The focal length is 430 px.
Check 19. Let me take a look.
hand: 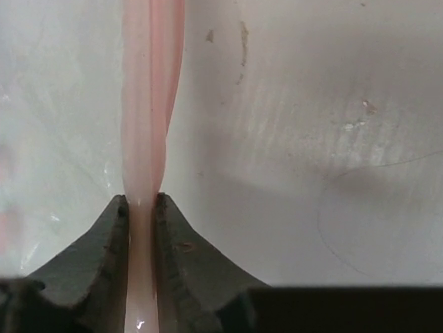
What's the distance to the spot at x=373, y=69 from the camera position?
~16.6 cm.

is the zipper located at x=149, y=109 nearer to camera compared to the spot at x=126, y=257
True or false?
False.

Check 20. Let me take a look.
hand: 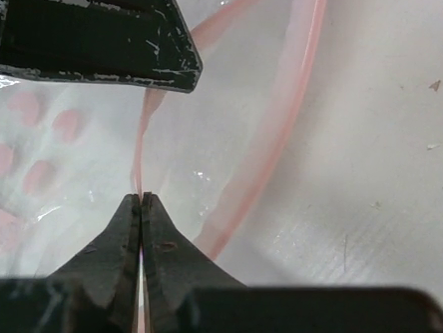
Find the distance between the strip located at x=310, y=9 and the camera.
~24.7 cm.

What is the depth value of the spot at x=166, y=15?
~14.0 cm.

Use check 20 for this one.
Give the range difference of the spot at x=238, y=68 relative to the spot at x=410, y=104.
~3.4 cm.

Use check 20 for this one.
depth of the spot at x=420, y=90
~21.7 cm.

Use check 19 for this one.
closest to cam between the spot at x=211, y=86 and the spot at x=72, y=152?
The spot at x=211, y=86.

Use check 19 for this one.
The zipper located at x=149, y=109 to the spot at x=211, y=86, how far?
~3.1 cm.

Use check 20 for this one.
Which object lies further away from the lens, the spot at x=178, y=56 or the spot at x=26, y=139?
The spot at x=26, y=139.

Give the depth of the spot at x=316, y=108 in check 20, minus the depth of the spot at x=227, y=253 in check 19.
4.0 cm.

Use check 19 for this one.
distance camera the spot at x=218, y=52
~18.9 cm.

